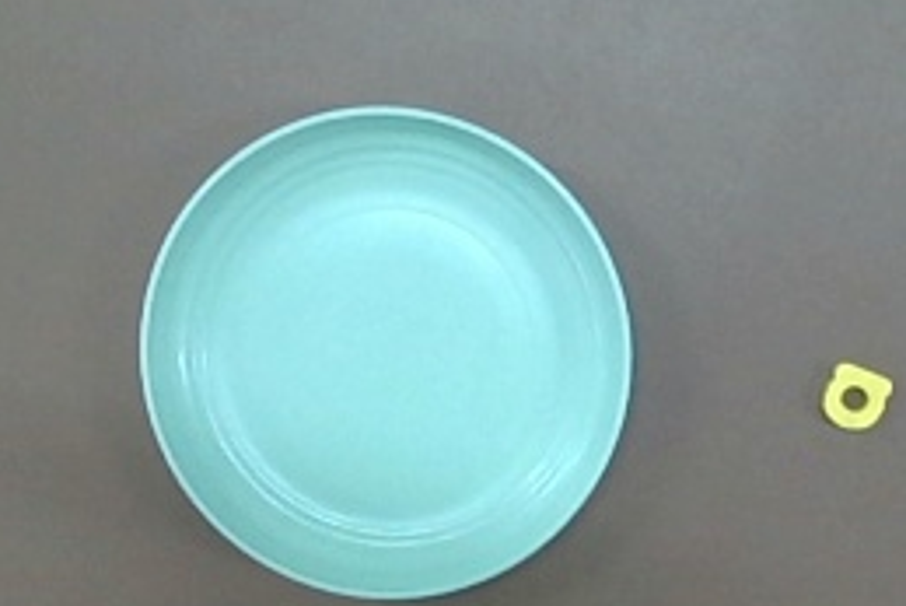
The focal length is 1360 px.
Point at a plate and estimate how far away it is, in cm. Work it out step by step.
Pixel: (386, 320)
Edges: (141, 353), (631, 353)
Size in the image = 631 - 141 = 490 px
Actual size ≈ 19.7 cm
Depth = focal length * actual size / size in the image = 1360 * 19.7 / 490 = 54.7 cm
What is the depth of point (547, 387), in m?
0.558
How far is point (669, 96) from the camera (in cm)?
54.0
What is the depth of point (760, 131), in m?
0.540
